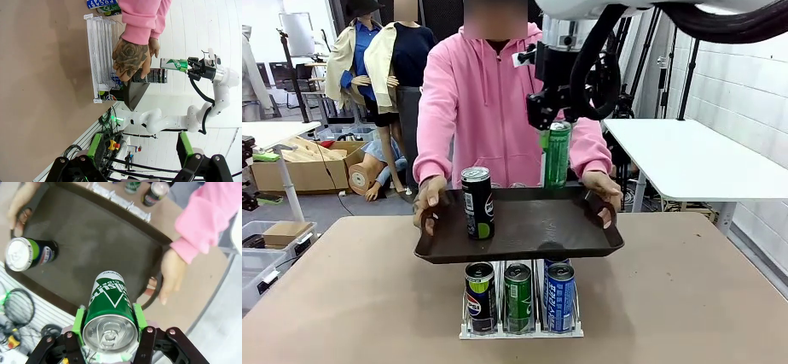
1. Is pixel x=163, y=328 nearer the camera than the green can at x=110, y=306 is?
No.
2. Which has the larger depth value, pixel x=230, y=291 or pixel x=108, y=300?
Pixel x=230, y=291.
3. Tell me the distance from the viewpoint to pixel x=123, y=320.
110mm.
4. At what distance from the camera does pixel x=211, y=283 appear?
573mm.
5. Depth estimate for pixel x=60, y=327, please.
696mm.
6. Pixel x=120, y=308 — depth?
119mm.
7. Using depth, how far is pixel x=120, y=308 from the green can at x=110, y=306?
9mm.
